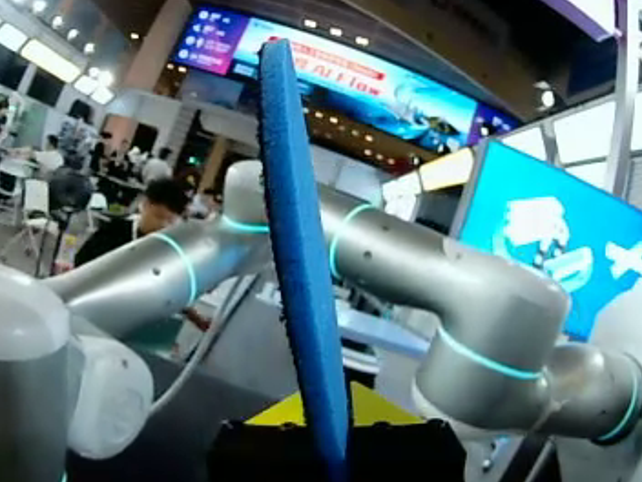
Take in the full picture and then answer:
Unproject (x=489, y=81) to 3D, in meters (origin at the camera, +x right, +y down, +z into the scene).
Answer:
(2.618, -2.502, 5.264)

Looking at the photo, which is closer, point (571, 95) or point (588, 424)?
point (588, 424)

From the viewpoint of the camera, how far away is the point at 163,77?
6.875 metres

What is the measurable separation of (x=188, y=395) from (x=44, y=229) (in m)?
2.684

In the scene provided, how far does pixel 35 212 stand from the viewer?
2.911 meters

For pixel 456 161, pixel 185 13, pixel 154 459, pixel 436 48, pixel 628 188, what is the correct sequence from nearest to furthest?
pixel 154 459
pixel 628 188
pixel 436 48
pixel 456 161
pixel 185 13

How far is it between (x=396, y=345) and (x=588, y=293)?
44.46 inches

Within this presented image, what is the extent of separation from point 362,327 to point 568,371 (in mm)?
1960

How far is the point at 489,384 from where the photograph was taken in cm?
32.2

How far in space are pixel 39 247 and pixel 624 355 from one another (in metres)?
4.121

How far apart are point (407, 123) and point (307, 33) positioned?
2546 millimetres

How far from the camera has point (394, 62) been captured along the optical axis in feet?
21.091

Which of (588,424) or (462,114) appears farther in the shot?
(462,114)

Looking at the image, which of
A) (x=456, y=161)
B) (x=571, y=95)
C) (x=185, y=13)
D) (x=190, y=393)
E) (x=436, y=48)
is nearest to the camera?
(x=190, y=393)

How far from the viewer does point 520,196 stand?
4.677ft

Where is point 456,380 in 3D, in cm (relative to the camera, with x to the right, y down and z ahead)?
(13.0, 13.6, 34.0)

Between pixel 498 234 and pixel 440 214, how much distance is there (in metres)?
5.050

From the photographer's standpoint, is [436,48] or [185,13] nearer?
[436,48]

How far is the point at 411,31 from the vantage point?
505.2cm

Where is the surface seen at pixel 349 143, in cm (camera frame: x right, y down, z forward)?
(51.3, -179.7, 695.5)

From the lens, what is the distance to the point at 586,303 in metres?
1.385

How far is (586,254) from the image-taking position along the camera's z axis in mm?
1381

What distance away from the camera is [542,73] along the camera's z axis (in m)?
5.113
